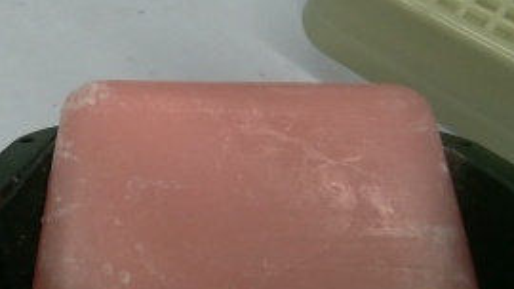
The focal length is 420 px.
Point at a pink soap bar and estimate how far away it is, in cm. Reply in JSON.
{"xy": [254, 238], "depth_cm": 6.7}
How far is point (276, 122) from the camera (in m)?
0.076
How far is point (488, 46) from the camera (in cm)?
10.9
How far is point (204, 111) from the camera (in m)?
0.077
